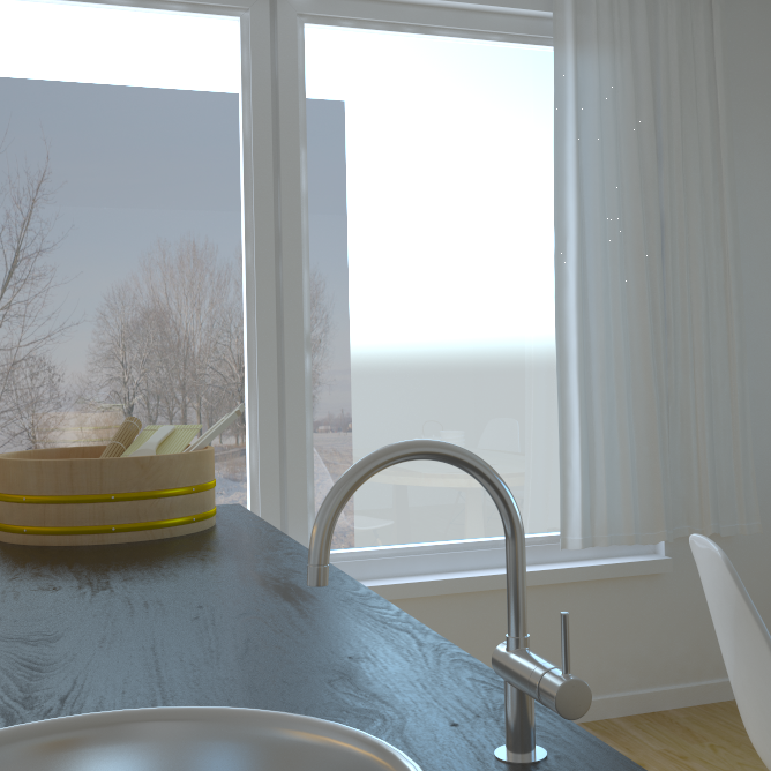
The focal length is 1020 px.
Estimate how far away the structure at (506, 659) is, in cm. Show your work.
Edges: (341, 476), (590, 706)
Actual size ≈ 21.3 cm
Size in pixels = √((590 − 341)² + (706 − 476)²) = 339 px
Depth = focal length × actual size / size in pixels = 1020 × 21.3 / 339 = 64.1 cm
